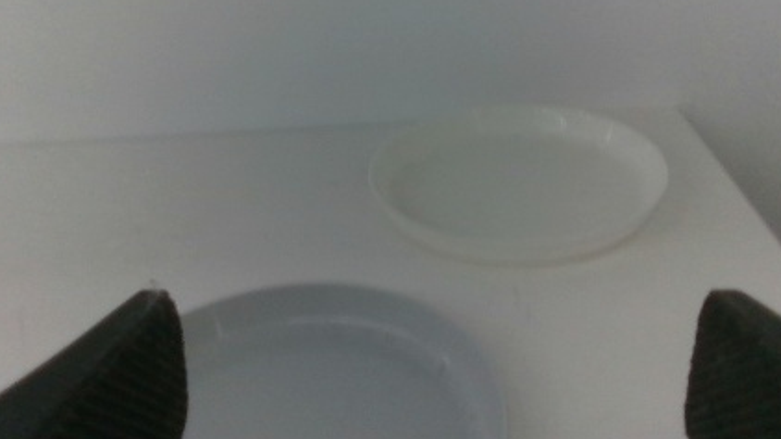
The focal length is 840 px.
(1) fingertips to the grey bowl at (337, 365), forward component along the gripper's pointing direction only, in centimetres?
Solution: About 24.2 centimetres
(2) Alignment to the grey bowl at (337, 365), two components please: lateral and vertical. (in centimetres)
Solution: Left: 3.4 centimetres, then down: 17.7 centimetres
